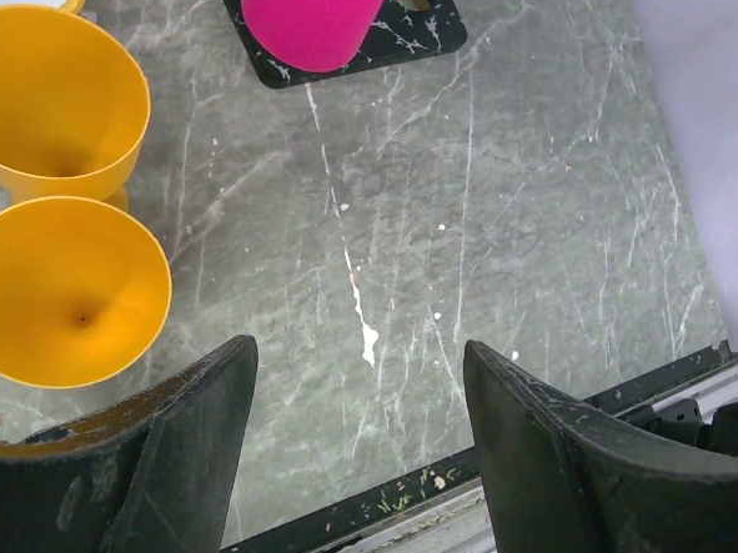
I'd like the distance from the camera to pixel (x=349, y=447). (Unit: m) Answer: Close to 0.422 metres.
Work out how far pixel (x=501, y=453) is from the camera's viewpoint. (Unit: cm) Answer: Roughly 11.1 centimetres.
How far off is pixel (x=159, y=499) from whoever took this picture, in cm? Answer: Maybe 8.1 centimetres.
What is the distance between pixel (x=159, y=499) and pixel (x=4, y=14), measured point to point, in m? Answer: My estimate is 0.241 metres.
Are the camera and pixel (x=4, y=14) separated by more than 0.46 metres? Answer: no
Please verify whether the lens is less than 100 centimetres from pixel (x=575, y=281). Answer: yes
